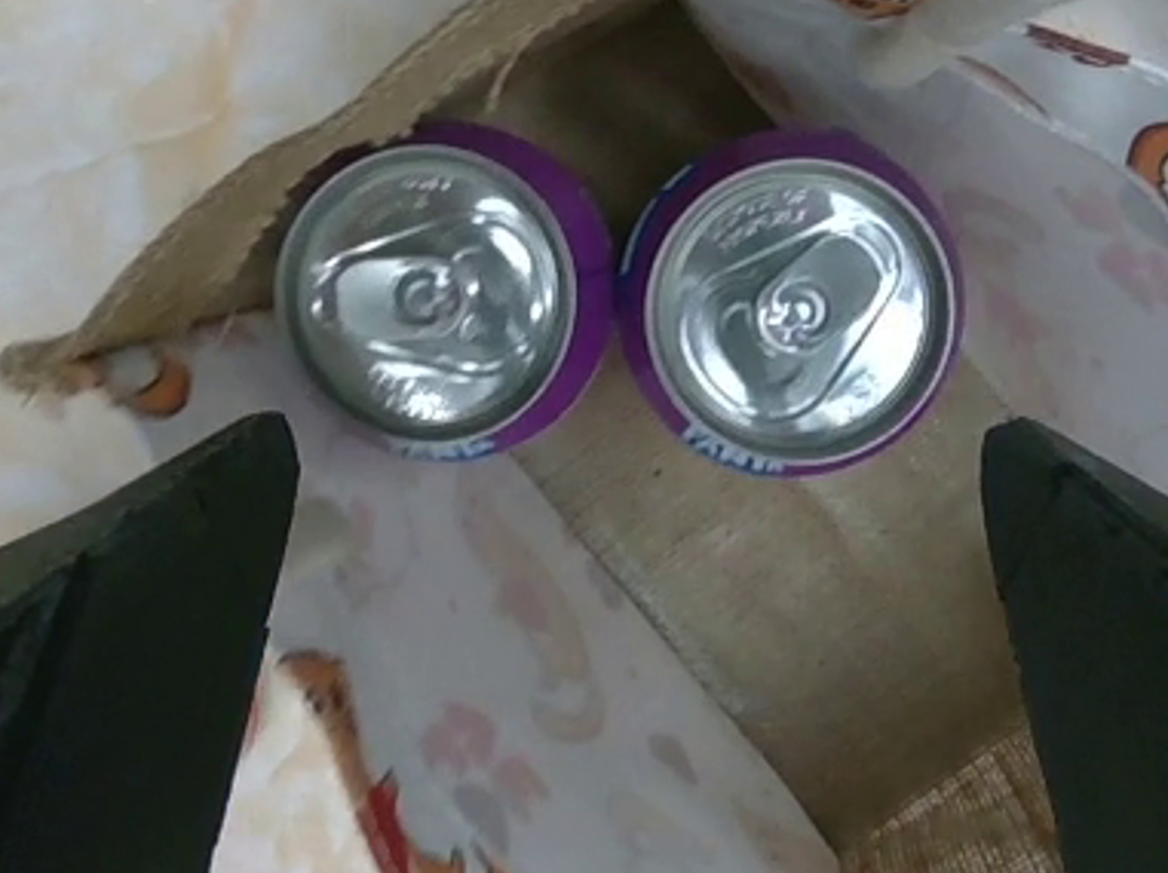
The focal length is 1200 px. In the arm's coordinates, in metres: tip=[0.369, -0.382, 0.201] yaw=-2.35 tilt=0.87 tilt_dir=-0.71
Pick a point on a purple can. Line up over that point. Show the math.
Purple can: at (789, 283)
Where the gripper would land: (674, 406)
Gap right in the image ≈ 0.020 m
Gap up in the image ≈ 0.021 m
Image right, in the arm's axes = (cos(yaw), sin(yaw)) = (cos(-2.35), sin(-2.35)) = (-0.703, -0.711)
Image up, in the arm's axes = (-sin(yaw), cos(yaw)) = (0.711, -0.703)
Move = gap right · image right + gap up · image up = 0.020 · (-0.703, -0.711) + 0.021 · (0.711, -0.703) = (0.001, -0.029) m
Target = tip + move = (0.369, -0.382) + (0.001, -0.029) = (0.370, -0.411) m
Distance to move = √(0.001² + (-0.029)²) = 0.029 m
Lined up to begin with (within 0.02 m)? 0.029 ≥ 0.02, so no
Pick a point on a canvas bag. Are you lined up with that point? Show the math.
Canvas bag: at (1129, 283)
Where the gripper would land: (674, 406)
Gap right in the image ≈ 0.084 m
Gap up in the image ≈ 0.021 m
Image right, in the arm's axes = (cos(yaw), sin(yaw)) = (cos(-2.35), sin(-2.35)) = (-0.703, -0.711)
Image up, in the arm's axes = (-sin(yaw), cos(yaw)) = (0.711, -0.703)
Move = gap right · image right + gap up · image up = 0.084 · (-0.703, -0.711) + 0.021 · (0.711, -0.703) = (-0.044, -0.074) m
Target = tip + move = (0.369, -0.382) + (-0.044, -0.074) = (0.325, -0.456) m
Distance to move = √((-0.044)² + (-0.074)²) = 0.086 m
Lined up (within 0.02 m)? 0.086 ≥ 0.02, so no
